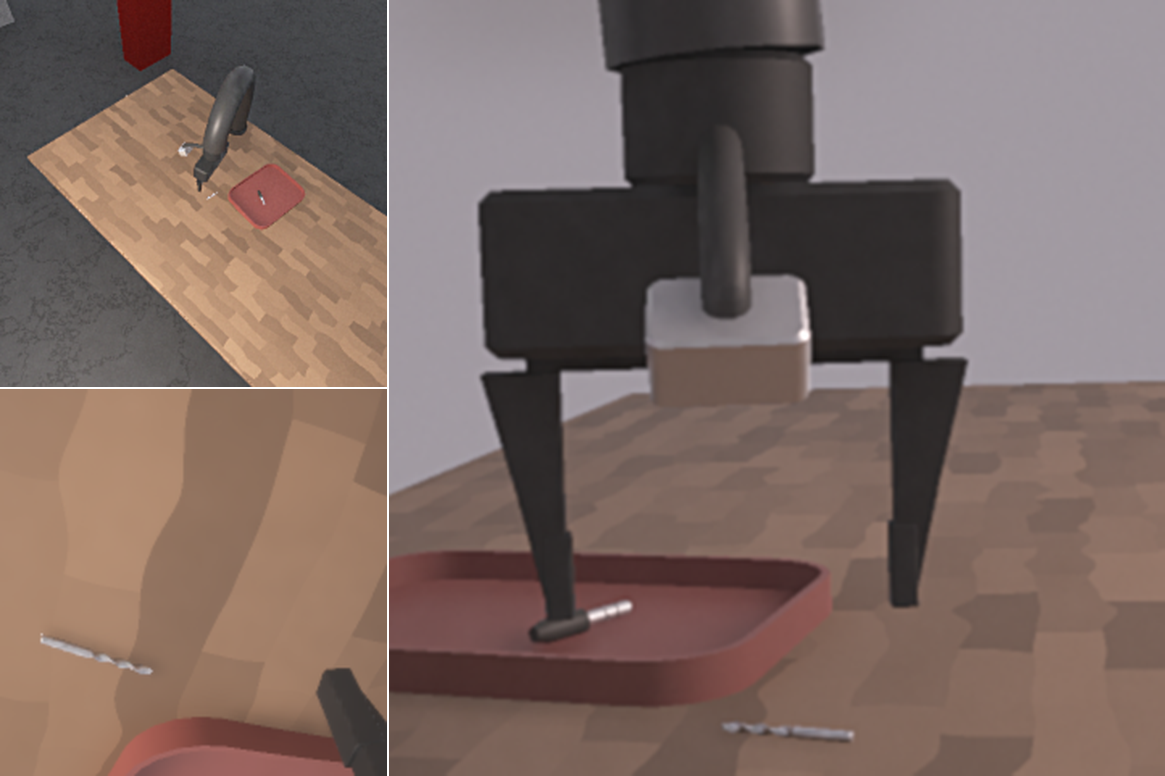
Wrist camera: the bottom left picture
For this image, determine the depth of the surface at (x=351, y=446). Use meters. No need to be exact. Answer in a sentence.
The surface at (x=351, y=446) has a depth from the camera of 0.15 m.
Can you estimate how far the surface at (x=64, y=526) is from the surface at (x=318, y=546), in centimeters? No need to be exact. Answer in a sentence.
In the real scene, the surface at (x=318, y=546) and the surface at (x=64, y=526) are separated by 10 cm, point to point.
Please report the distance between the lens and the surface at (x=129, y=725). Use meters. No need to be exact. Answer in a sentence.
The surface at (x=129, y=725) is at a depth of 0.22 m.
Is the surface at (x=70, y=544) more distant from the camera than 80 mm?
Yes
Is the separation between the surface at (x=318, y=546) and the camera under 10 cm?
No
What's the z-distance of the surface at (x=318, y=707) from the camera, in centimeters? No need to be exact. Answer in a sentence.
In camera coordinates, the surface at (x=318, y=707) has a depth of 23 cm.
